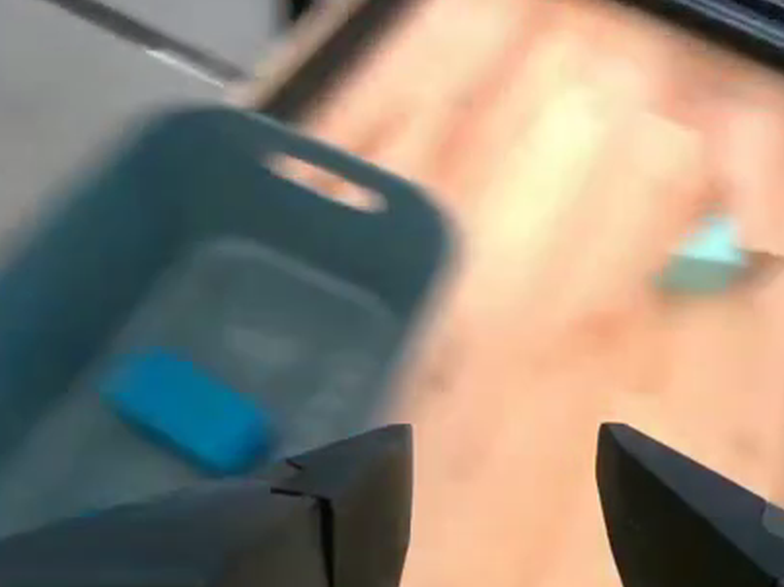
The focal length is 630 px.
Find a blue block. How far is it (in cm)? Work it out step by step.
Location: (185, 411)
Opposite edges: (168, 449), (212, 375)
Size in the image = √((212 − 168)² + (449 − 375)²) = 86 px
Real size ≈ 3.3 cm
Distance from the camera = focal length × real size ÷ size in the image = 630 × 3.3 ÷ 86 = 24.2 cm
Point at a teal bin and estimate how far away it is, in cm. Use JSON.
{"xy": [55, 358], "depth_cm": 25.9}
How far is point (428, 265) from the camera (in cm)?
27.2
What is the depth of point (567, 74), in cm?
43.7
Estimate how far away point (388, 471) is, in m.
0.09
